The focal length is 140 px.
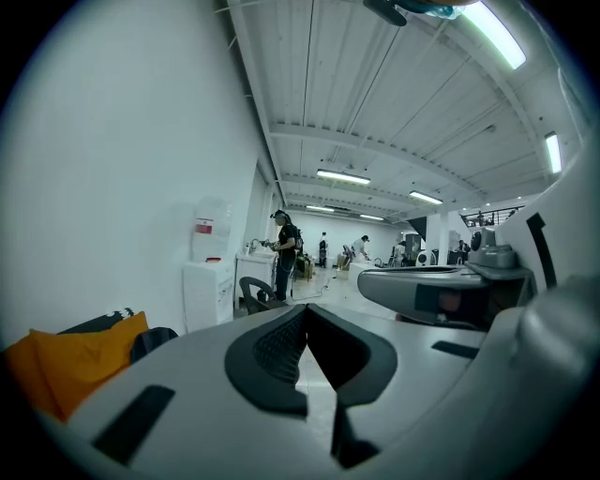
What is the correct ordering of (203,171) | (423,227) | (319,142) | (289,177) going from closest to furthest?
1. (203,171)
2. (319,142)
3. (289,177)
4. (423,227)

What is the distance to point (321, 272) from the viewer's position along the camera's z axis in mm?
4590

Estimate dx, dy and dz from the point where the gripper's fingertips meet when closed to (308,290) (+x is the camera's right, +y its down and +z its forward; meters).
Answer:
(0.150, 1.180, 3.027)

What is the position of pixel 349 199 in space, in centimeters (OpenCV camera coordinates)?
(151.9, -121.1, 435.6)

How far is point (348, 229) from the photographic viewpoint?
461.8cm

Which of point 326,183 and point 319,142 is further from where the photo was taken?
point 326,183

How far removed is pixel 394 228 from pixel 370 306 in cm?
335.0

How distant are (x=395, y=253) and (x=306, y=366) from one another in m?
4.954

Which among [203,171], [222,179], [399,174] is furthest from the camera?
[399,174]

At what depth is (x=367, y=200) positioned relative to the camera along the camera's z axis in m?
4.158

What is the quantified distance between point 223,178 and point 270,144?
1402mm

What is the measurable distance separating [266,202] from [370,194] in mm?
2962

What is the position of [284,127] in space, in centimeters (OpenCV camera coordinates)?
(-27.8, -173.0, 191.7)

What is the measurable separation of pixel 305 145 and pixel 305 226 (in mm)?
2557

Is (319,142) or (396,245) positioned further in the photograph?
(396,245)

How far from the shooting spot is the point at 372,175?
3142 mm

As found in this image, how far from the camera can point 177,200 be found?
2.460 feet

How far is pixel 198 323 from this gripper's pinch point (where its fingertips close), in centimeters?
121.0

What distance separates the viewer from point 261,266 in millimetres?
1904

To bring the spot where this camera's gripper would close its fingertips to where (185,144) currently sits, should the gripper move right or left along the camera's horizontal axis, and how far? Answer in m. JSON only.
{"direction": "left", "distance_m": 0.795}

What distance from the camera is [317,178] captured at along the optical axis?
383.4 cm

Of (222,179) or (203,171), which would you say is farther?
(222,179)

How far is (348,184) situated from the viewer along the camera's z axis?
3.739 meters

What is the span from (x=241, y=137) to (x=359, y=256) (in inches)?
167.98

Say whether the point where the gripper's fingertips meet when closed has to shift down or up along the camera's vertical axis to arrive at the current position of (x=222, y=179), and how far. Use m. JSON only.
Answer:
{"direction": "up", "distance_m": 0.637}

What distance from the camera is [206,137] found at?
34.58 inches

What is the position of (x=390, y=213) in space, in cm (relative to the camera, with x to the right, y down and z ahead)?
(304.6, -80.9, 439.1)
